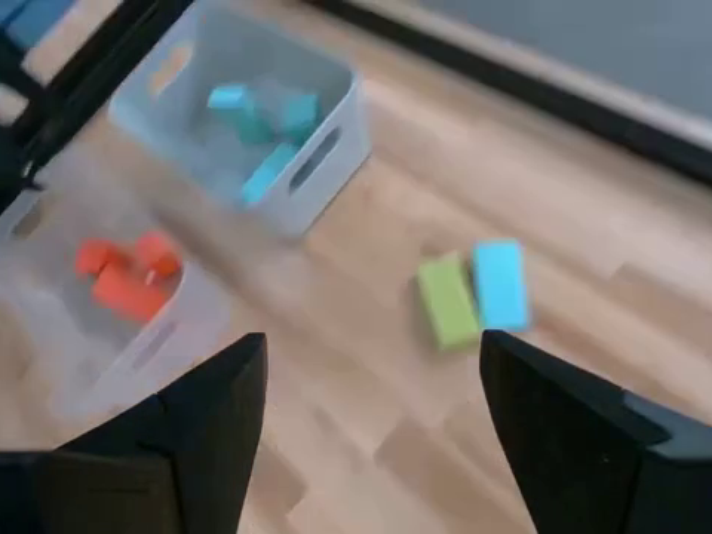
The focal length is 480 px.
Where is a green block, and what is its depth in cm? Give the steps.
Location: (441, 275)
Edge pixels: (437, 260), (460, 345)
Size in the image = √((460 − 437)² + (345 − 260)²) = 88 px
Actual size ≈ 6.2 cm
Distance = focal length × actual size / size in the image = 480 × 6.2 / 88 = 33.8 cm
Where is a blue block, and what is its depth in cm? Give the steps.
Location: (500, 297)
Edge pixels: (477, 289), (524, 283)
Size in the image = √((524 − 477)² + (289 − 283)²) = 47 px
Actual size ≈ 3.0 cm
Distance = focal length × actual size / size in the image = 480 × 3.0 / 47 = 30.6 cm
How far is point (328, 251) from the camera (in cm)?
38.8
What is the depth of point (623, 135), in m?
0.335
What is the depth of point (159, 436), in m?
0.061
